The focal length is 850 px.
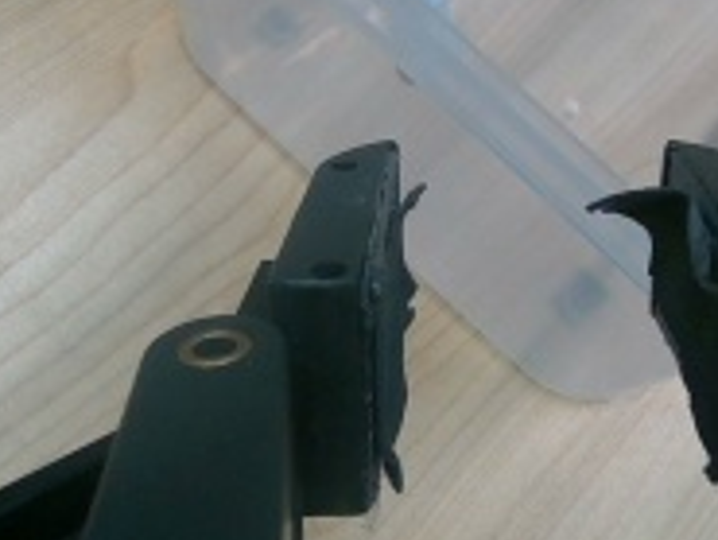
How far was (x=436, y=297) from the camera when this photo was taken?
23.2 cm

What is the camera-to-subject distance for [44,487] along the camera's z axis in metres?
0.075

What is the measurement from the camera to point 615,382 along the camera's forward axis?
0.752 ft

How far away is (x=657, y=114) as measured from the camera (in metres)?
0.256

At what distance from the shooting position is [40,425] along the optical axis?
0.701 ft

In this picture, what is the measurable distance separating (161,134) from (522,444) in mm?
129

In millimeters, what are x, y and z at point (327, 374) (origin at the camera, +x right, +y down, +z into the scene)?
(-3, 10, 84)

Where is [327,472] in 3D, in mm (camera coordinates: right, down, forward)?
(-3, 20, 87)

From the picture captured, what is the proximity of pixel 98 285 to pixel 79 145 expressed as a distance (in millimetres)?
40

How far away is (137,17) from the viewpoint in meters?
0.248

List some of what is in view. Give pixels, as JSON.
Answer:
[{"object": "clear wall", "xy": [502, 242]}]

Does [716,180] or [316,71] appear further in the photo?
[316,71]

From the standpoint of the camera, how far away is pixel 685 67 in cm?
26.3

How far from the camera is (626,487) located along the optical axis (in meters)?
0.222

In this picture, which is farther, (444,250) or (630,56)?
(630,56)

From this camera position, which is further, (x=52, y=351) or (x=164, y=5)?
(x=164, y=5)

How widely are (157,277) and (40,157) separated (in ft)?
0.149
